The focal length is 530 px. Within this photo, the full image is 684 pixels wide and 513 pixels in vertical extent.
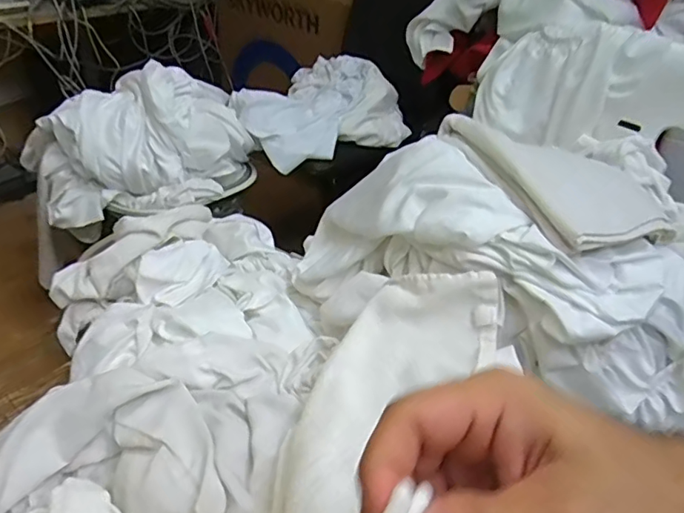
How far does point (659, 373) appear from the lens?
24.93 inches

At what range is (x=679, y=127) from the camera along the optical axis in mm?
828

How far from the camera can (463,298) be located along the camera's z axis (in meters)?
0.616

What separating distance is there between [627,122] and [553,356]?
1.603 feet

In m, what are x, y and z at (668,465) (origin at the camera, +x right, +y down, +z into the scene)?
(0.119, 0.077, 0.195)

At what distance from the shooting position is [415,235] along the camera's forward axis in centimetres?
66.7

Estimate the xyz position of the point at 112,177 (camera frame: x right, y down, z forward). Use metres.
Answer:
(-0.459, -0.158, 1.067)

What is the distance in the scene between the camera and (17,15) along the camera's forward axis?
58.85 inches

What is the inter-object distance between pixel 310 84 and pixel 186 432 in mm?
945

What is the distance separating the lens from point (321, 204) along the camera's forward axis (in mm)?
1230

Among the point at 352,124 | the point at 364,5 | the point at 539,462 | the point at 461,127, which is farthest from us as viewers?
the point at 364,5

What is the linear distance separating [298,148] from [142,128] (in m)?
0.322

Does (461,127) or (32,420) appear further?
(461,127)

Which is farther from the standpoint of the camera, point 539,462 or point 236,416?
point 236,416

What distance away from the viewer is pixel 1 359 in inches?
49.34

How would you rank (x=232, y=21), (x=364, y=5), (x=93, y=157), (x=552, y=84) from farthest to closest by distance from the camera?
(x=232, y=21) → (x=364, y=5) → (x=93, y=157) → (x=552, y=84)

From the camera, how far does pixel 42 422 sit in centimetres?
63.2

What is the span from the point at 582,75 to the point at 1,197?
1.662 m

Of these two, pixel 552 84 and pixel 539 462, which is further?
pixel 552 84

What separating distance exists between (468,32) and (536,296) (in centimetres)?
80.8

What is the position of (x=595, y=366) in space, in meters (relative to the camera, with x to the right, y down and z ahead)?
(0.292, 0.127, 0.613)

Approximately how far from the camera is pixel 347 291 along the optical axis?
732 mm

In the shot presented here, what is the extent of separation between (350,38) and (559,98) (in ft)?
2.629
